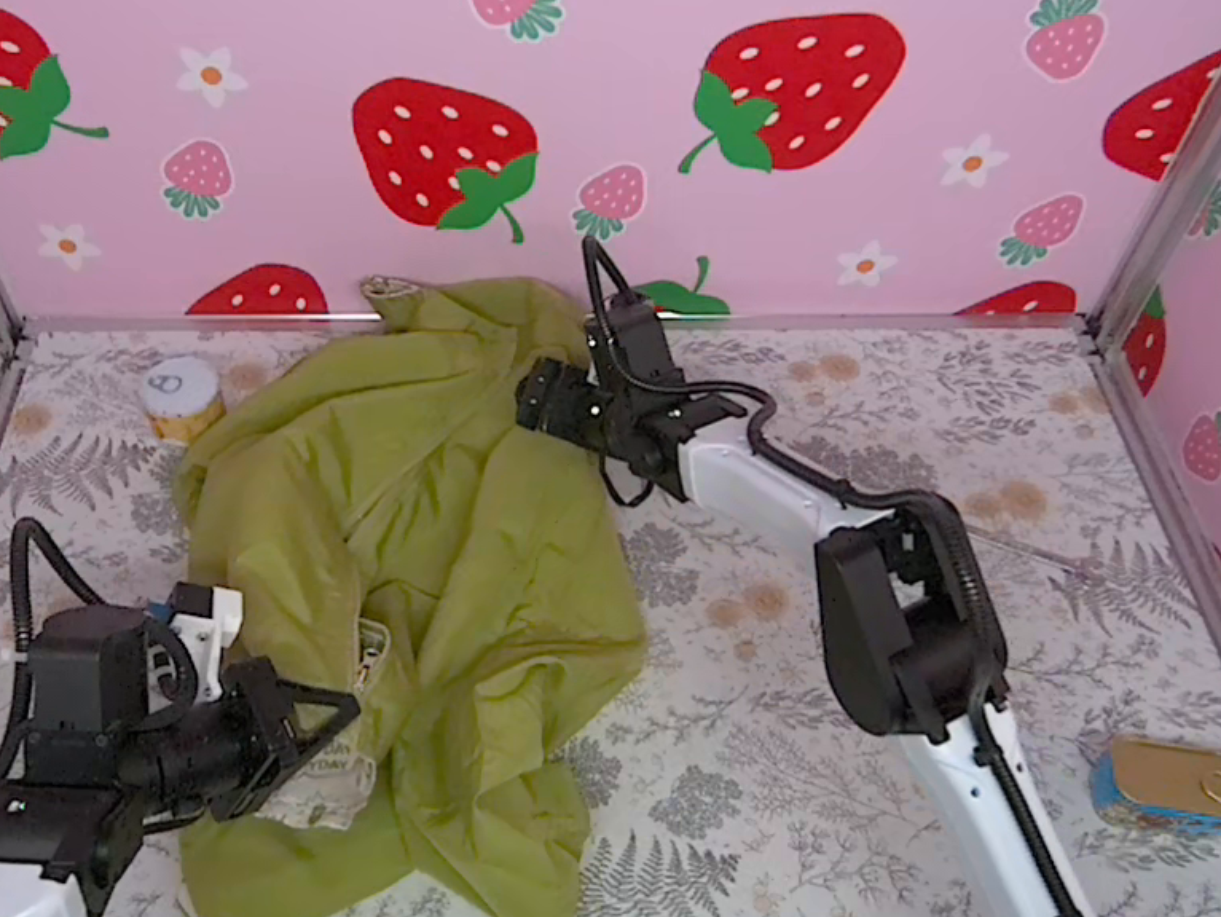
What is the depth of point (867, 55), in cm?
104.7
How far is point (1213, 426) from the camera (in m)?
1.110
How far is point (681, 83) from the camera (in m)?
1.062
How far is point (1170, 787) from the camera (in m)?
0.880
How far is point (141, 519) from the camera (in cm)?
108.9
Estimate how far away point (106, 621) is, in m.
0.668
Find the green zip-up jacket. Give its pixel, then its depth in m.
(405, 506), 1.052 m
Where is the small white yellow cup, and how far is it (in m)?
(179, 396), 1.112 m
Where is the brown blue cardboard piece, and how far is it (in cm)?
(1180, 788), 88.0 cm
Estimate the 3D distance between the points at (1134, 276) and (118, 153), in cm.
103.6
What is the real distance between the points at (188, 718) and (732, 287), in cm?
77.8
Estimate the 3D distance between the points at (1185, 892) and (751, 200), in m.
0.694
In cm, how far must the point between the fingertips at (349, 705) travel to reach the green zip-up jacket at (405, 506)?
27.8
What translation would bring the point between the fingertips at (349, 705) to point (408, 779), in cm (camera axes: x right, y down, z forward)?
3.5, 7.3, 7.7
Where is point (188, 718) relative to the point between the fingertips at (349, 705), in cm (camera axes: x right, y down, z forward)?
-8.6, -1.4, -9.3
